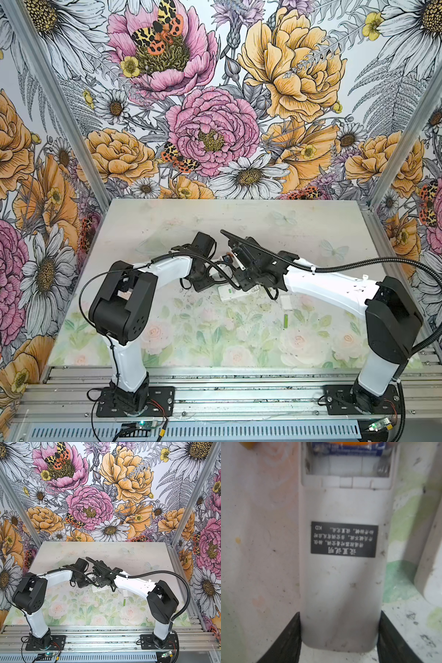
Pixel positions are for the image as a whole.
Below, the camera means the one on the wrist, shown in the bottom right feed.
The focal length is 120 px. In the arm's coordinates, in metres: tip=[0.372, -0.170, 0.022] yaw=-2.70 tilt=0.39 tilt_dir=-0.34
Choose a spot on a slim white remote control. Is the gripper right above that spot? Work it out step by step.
Slim white remote control: pixel (342, 576)
Spot straight below the gripper: (338, 620)
Error right in the picture ≈ 0.005 m
Error up in the picture ≈ 0.039 m
Picture right, in the arm's axes = (cos(yaw), sin(yaw)) = (cos(-2.70), sin(-2.70)) = (-0.904, -0.427)
Picture up, in the arm's axes = (-sin(yaw), cos(yaw)) = (0.427, -0.904)
Move = error right × picture right + error up × picture up = 0.005 × (-0.904, -0.427) + 0.039 × (0.427, -0.904) = (0.012, -0.037) m
Goal = tip + move = (0.372, -0.170) + (0.012, -0.037) = (0.384, -0.207) m
Distance to move = √(0.012² + (-0.037)²) = 0.039 m
Lined up (within 0.02 m)? 0.039 ≥ 0.02, so no
